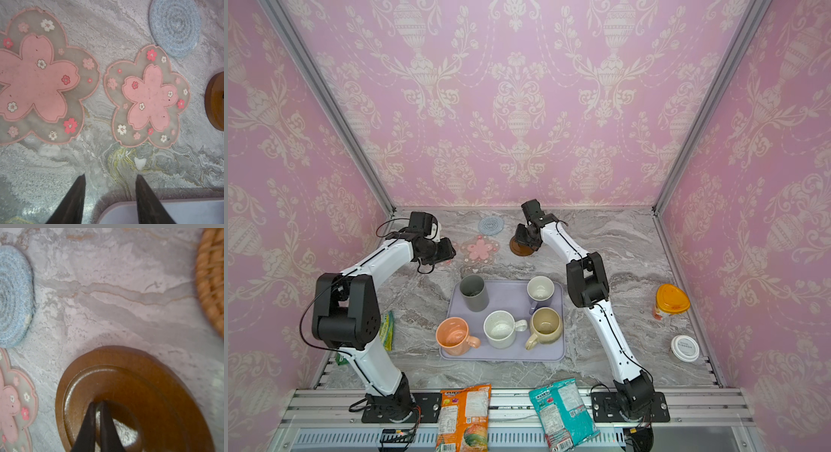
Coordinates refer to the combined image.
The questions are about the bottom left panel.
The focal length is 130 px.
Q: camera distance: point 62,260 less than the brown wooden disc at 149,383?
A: No.
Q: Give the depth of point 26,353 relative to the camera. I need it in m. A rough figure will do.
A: 0.13 meters.
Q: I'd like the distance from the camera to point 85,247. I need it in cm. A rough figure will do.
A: 10 centimeters.
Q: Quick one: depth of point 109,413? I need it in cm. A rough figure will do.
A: 8 centimeters.
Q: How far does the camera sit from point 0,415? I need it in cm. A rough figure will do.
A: 16 centimeters.
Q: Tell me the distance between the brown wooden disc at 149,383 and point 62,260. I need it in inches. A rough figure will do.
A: 4 inches.
